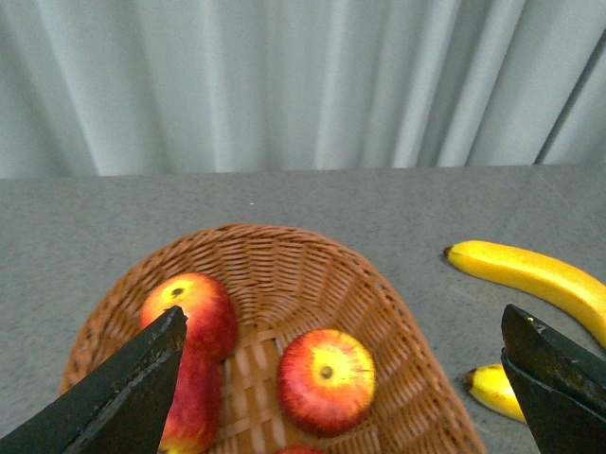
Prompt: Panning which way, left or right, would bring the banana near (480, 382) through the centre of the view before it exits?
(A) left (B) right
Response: (B) right

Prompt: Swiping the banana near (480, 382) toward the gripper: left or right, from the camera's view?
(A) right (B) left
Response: (B) left

